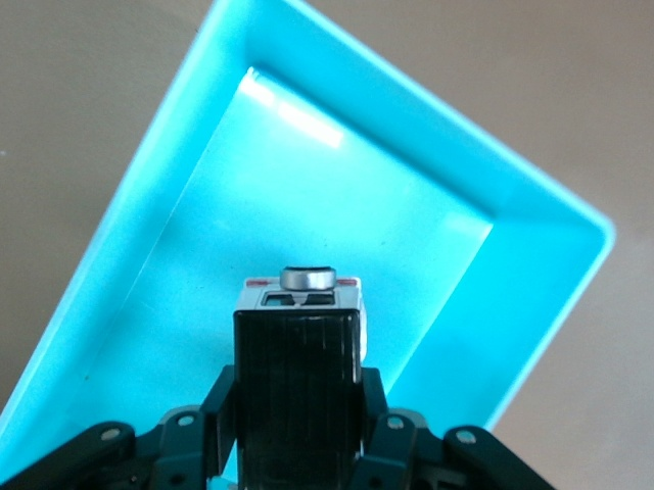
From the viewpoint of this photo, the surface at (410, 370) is 316 mm away.
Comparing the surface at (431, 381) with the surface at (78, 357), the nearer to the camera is the surface at (78, 357).
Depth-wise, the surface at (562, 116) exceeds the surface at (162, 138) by 127 mm.
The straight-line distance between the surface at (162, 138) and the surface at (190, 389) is 198 mm.
